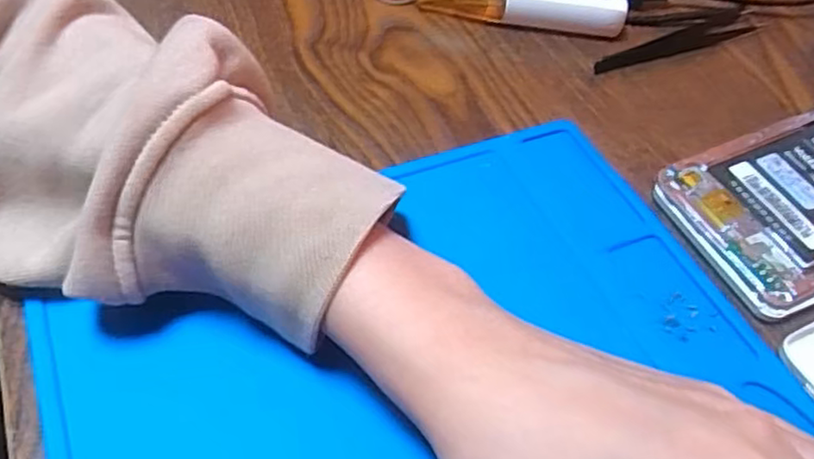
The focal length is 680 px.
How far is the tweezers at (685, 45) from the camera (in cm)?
34.9
